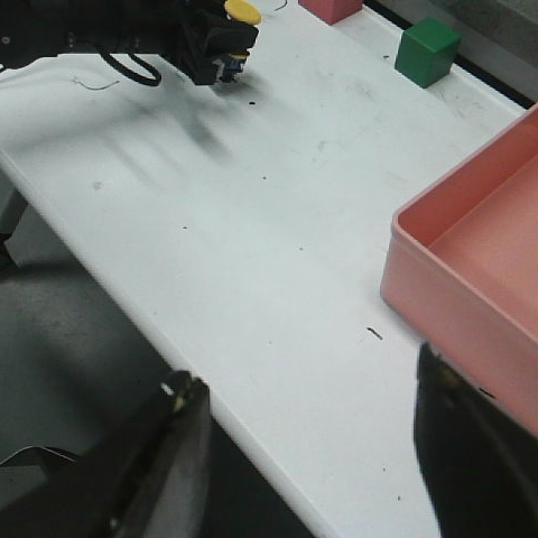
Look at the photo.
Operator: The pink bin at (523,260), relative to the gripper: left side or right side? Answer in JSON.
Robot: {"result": "right"}
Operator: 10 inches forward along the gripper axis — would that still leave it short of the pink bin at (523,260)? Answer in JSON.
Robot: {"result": true}
